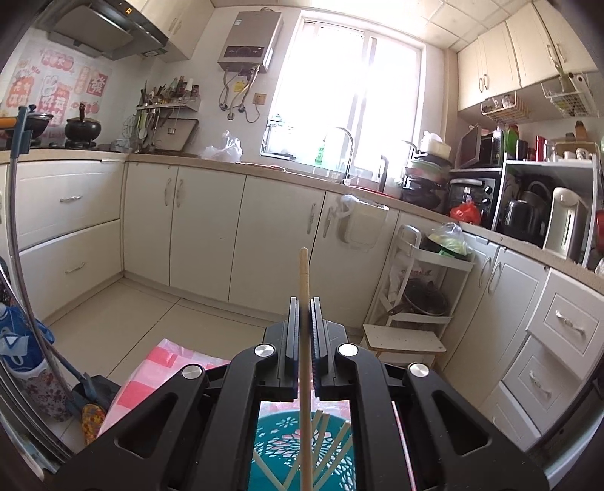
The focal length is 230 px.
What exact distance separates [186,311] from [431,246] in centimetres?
126.0

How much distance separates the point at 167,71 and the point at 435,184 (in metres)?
2.19

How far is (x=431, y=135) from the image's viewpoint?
123.3 centimetres

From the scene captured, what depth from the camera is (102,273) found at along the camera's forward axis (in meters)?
0.95

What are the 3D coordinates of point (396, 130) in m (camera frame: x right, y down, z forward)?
(0.720, -0.862, 1.480)

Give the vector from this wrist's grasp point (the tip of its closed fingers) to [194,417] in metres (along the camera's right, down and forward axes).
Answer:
(-0.032, 0.017, -0.080)

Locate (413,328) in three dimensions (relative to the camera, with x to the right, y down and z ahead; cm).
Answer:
(54.7, 40.1, 98.3)

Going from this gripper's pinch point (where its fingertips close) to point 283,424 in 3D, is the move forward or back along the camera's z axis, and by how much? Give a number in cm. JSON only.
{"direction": "forward", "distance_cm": 2.0}

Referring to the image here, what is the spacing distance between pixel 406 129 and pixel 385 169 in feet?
1.56

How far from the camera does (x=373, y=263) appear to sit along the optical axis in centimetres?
110.0

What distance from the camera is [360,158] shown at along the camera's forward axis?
60.84 inches

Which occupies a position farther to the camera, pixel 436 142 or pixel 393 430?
pixel 436 142

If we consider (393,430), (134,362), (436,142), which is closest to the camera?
(393,430)

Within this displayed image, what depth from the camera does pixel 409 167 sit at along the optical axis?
1.27m

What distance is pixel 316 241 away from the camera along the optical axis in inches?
42.54

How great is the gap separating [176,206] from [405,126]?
1.64m

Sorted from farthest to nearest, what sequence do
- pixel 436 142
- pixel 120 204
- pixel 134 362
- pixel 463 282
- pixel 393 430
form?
pixel 436 142 → pixel 120 204 → pixel 463 282 → pixel 134 362 → pixel 393 430

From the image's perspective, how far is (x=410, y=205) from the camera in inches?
40.39

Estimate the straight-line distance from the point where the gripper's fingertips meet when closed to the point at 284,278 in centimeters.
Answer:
101.4

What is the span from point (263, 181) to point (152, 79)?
146.9cm

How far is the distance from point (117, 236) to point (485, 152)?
2.27 metres

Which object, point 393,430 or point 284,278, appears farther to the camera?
point 284,278

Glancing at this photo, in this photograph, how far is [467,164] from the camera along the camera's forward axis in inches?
46.18

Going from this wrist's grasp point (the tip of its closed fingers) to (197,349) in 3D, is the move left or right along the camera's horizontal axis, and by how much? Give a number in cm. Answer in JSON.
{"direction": "left", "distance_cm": 45.6}

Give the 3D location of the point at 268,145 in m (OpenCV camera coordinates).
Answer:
(-0.227, -0.704, 1.520)

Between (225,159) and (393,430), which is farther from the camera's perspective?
(225,159)

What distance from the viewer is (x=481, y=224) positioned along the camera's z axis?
3.251 feet
